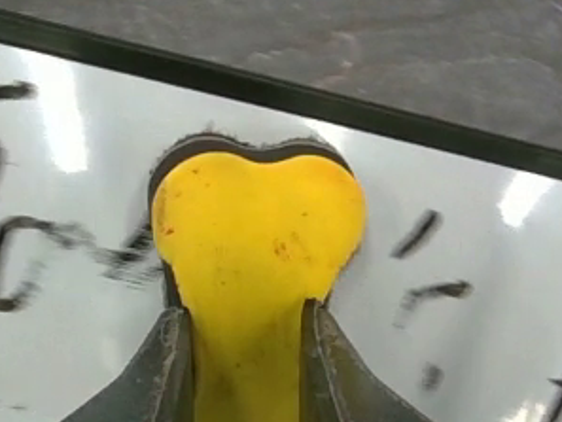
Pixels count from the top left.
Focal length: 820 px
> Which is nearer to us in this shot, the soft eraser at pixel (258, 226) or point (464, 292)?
The soft eraser at pixel (258, 226)
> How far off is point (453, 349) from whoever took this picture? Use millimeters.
173 millimeters
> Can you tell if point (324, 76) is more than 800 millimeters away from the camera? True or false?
False
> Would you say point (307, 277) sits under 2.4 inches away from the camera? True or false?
False
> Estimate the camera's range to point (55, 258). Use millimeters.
156 millimeters
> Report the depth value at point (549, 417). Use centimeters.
17.9 centimeters
